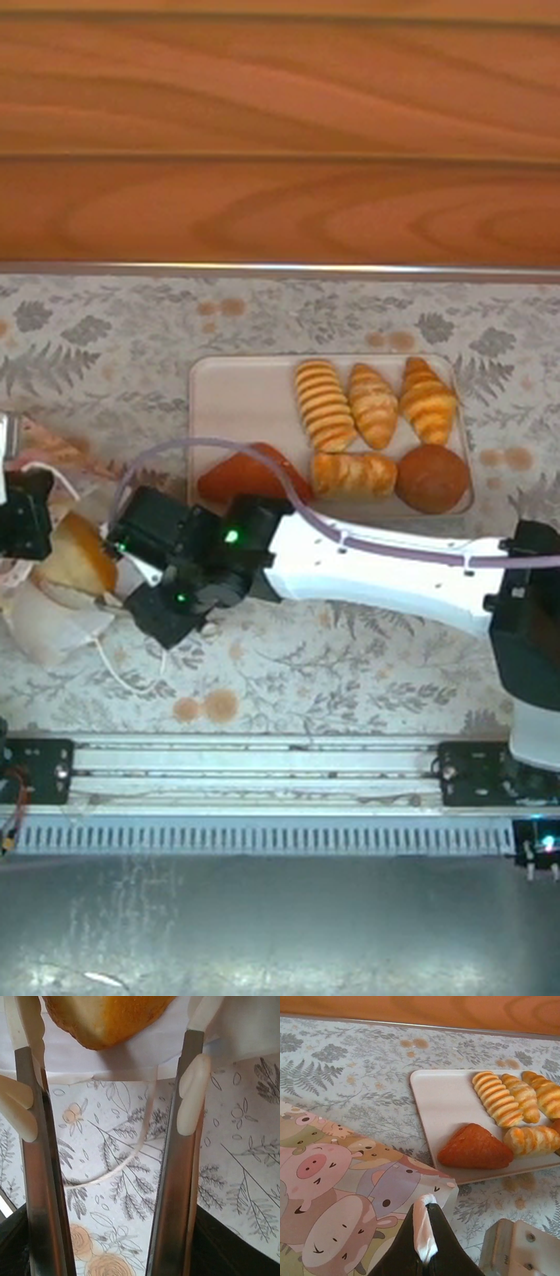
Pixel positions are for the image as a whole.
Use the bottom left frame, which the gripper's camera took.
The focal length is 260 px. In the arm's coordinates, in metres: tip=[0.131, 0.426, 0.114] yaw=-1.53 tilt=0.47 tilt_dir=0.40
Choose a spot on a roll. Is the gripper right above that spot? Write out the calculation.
Roll: at (108, 999)
Where the gripper would land: (130, 1163)
Offset right in the picture ~ -0.001 m
Offset up in the picture ~ 0.083 m
Picture right, in the arm's axes = (cos(yaw), sin(yaw)) = (cos(-1.53), sin(-1.53)) = (0.041, -0.999)
Picture up, in the arm's axes = (-sin(yaw), cos(yaw)) = (0.999, 0.041)
Move = offset right * picture right + offset up * picture up = -0.001 * (0.041, -0.999) + 0.083 * (0.999, 0.041) = (0.083, 0.004) m
Target = tip + move = (0.131, 0.426) + (0.083, 0.004) = (0.214, 0.430) m
Distance to move = sqrt(0.083**2 + 0.004**2) = 0.083 m
Lined up (within 0.02 m)? 0.083 >= 0.02, so no
